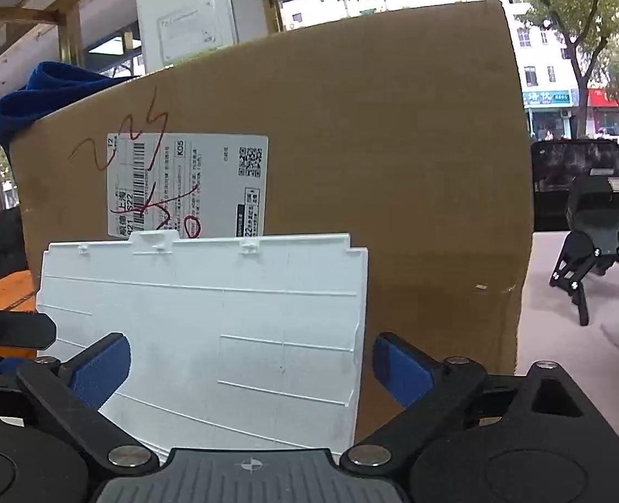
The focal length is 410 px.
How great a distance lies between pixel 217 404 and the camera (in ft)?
0.513

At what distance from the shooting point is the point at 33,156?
0.979 feet

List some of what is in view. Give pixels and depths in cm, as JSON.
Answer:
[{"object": "pink table", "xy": [589, 366], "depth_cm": 31.6}, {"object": "big cardboard box", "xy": [396, 181], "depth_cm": 20.0}]

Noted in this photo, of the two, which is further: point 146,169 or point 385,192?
point 146,169

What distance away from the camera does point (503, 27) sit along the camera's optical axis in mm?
162

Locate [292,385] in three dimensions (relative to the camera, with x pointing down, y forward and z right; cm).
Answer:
(4.8, 14.1, -0.5)

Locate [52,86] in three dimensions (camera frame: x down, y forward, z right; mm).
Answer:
(-150, 292, -227)

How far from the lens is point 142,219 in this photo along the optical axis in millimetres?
263

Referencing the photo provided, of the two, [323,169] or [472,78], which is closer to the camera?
[472,78]

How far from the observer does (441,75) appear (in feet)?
0.587

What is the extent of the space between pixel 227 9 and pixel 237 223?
5.011 ft

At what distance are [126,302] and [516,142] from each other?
21.0cm

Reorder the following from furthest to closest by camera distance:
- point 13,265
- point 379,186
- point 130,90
point 13,265 → point 130,90 → point 379,186

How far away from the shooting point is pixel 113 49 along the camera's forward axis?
3196 millimetres

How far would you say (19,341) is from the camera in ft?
0.530

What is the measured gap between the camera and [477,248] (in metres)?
0.193

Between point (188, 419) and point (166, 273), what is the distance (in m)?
0.069

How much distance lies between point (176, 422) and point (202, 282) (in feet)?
0.216
